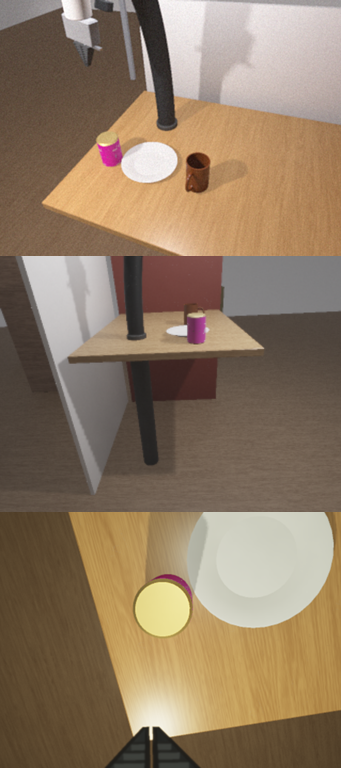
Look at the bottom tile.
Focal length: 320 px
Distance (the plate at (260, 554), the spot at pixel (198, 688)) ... 226 mm.
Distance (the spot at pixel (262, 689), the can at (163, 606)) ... 238 mm.
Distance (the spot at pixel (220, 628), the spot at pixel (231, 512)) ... 164 mm.
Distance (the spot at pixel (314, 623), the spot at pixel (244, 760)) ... 1080 mm.
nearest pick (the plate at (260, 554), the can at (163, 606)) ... The can.
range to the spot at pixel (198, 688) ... 535 mm.
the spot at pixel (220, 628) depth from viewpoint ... 509 mm.
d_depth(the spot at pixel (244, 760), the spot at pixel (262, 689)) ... 890 mm.
